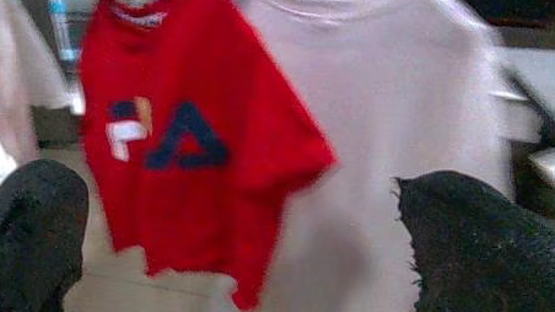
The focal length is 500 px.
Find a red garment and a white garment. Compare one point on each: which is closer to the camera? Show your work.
Red garment: pixel (200, 138), depth ≈ 56.3 cm
White garment: pixel (391, 68), depth ≈ 48.0 cm
Compare the depths: 48.0 < 56.3
Closer: white garment
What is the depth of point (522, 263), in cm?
7.0
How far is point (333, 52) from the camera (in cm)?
51.7
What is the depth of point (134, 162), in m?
0.669
